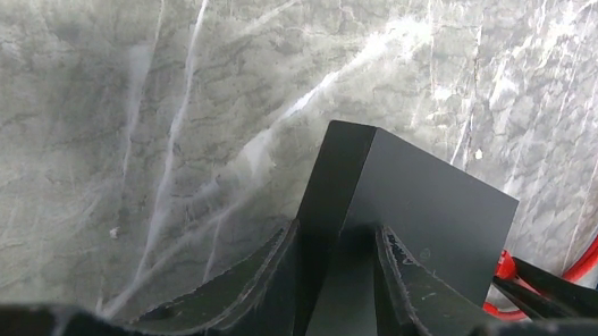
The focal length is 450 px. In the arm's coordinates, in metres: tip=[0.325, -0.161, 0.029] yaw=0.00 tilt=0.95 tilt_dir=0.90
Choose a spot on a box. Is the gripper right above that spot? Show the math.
Box: pixel (430, 213)
Spot straight below the gripper: (337, 235)
Offset right in the picture ≈ 0.036 m
Offset up in the picture ≈ 0.003 m
Picture right, in the arm's axes = (cos(yaw), sin(yaw)) = (cos(0.00), sin(0.00)) = (1.000, 0.000)
Picture up, in the arm's axes = (-sin(yaw), cos(yaw)) = (0.000, 1.000)
Move = offset right × picture right + offset up × picture up = 0.036 × (1.000, 0.000) + 0.003 × (0.000, 1.000) = (0.036, 0.003) m
Goal = tip + move = (0.325, -0.161) + (0.036, 0.003) = (0.361, -0.158) m
Distance to move = √(0.036² + 0.003²) = 0.036 m
Lined up (within 0.02 m)? 0.036 ≥ 0.02, so no
